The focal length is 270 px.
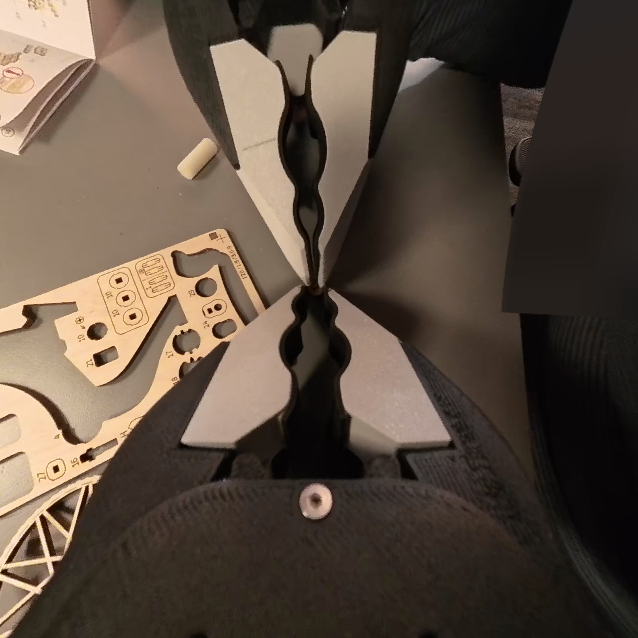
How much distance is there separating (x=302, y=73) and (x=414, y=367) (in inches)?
5.46

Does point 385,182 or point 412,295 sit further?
point 385,182

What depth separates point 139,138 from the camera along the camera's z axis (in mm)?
172

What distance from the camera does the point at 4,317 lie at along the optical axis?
0.132 meters

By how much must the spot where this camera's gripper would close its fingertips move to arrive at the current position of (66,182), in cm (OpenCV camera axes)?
(-15.0, -6.6, 0.7)

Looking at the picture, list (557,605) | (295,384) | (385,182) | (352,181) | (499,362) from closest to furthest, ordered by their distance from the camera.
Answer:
(557,605) < (295,384) < (352,181) < (499,362) < (385,182)

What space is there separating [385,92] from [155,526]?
0.151m

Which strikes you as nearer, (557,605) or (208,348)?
(557,605)

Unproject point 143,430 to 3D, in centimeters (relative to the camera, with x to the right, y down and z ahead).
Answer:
(-4.3, 2.8, 6.6)

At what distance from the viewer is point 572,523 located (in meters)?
0.170

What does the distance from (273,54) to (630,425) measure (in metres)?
0.264

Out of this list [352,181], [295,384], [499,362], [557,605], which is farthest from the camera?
[499,362]

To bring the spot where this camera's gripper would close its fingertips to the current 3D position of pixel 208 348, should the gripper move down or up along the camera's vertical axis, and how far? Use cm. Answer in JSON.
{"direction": "down", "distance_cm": 3.0}

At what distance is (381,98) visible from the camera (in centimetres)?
10.8

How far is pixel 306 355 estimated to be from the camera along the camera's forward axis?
5.67 inches

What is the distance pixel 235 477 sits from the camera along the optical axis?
0.190ft

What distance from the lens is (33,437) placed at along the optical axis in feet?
0.391

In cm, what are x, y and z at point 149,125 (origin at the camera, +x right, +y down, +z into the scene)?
(-11.2, -12.7, 17.6)

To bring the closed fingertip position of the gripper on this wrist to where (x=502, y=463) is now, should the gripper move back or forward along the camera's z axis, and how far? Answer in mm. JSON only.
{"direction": "back", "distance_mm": 92}

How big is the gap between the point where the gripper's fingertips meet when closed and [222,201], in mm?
84

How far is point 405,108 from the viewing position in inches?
7.95

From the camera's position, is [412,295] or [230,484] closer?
[230,484]

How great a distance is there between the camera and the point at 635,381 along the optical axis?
15.4 centimetres

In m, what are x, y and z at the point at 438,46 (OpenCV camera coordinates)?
(0.087, -0.198, 0.195)

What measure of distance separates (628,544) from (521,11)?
12.80 inches

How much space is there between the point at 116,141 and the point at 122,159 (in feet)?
0.050

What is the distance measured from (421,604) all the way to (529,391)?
20.3 cm
